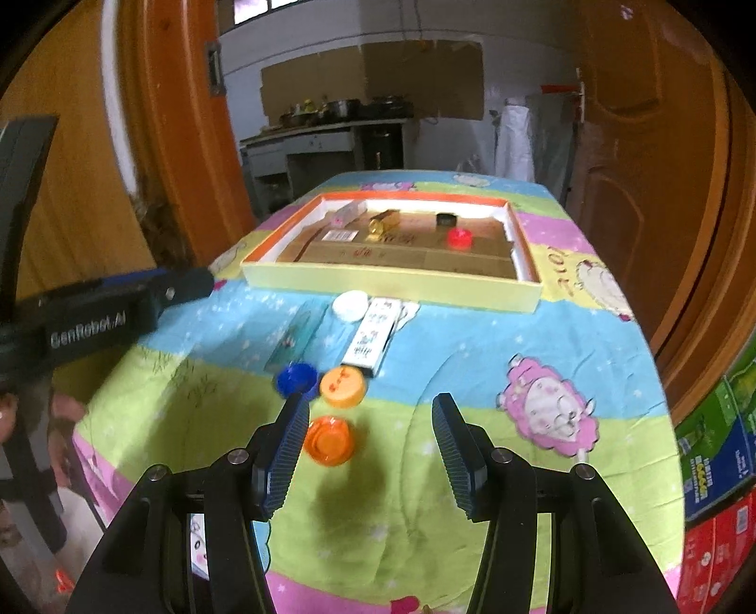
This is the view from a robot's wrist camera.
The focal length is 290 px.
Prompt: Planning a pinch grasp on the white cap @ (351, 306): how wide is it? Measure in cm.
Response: around 3.1 centimeters

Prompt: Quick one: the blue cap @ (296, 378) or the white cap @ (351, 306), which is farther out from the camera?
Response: the white cap

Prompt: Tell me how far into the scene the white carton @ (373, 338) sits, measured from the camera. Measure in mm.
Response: around 220 millimeters

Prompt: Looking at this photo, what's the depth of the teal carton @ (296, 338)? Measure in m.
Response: around 0.240 meters

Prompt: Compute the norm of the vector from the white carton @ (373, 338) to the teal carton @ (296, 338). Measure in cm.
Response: around 6.8 centimeters

